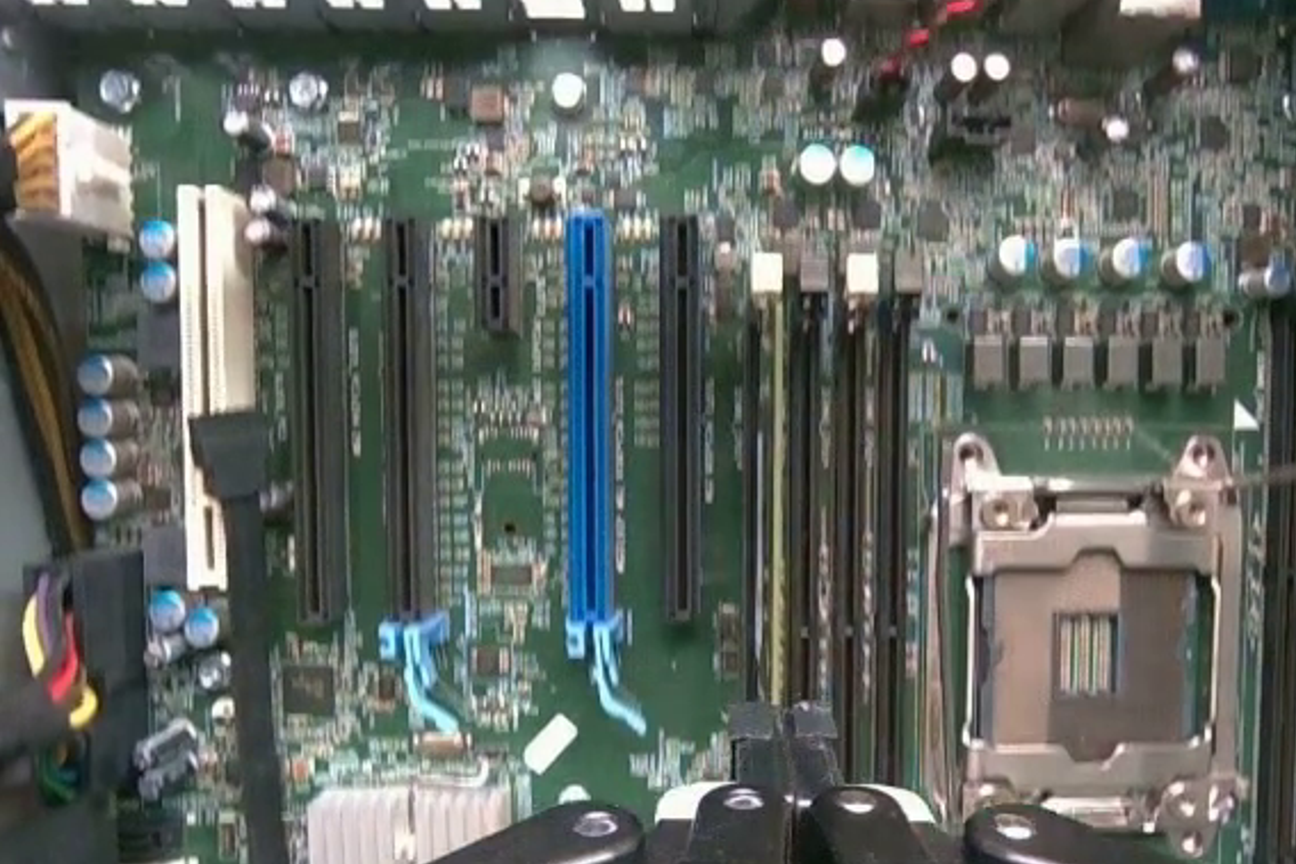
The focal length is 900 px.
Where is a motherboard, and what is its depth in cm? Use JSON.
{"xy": [781, 365], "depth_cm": 20.1}
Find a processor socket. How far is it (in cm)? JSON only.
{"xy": [1100, 577], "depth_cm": 21.0}
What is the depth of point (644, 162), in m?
0.205
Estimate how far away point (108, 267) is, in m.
0.202
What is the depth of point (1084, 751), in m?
0.211
